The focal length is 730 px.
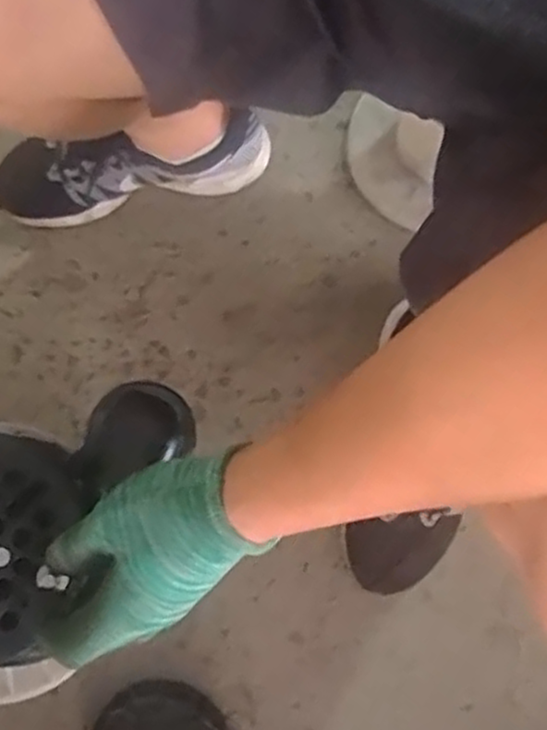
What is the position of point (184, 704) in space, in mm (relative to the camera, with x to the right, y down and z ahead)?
(-82, 310, 651)

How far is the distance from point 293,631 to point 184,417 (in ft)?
1.045

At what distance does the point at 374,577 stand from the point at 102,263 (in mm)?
422

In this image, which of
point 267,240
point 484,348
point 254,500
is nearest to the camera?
point 484,348

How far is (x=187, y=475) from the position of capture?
1.200ft

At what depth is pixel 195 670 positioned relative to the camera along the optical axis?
0.697 metres

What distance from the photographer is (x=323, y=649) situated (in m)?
0.704

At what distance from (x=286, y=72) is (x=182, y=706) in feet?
1.758

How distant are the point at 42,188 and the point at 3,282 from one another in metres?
0.109

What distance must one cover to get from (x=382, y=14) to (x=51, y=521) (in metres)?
0.353

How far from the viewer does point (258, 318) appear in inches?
30.02

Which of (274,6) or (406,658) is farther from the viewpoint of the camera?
(406,658)

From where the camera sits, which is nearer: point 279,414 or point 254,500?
point 254,500

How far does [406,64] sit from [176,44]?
0.136 metres

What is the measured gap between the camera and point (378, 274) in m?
0.780

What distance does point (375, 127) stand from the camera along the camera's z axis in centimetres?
79.1

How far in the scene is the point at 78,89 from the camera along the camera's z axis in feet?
1.403

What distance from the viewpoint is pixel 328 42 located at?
1.508 feet

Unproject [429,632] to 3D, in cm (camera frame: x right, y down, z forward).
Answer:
(14.7, 25.7, 70.9)

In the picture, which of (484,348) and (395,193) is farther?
(395,193)

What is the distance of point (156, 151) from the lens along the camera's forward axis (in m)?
0.681

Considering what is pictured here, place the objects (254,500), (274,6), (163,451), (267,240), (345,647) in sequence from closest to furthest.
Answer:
(254,500) → (274,6) → (163,451) → (345,647) → (267,240)

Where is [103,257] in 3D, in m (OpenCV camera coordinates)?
(-0.185, -0.115, 0.772)
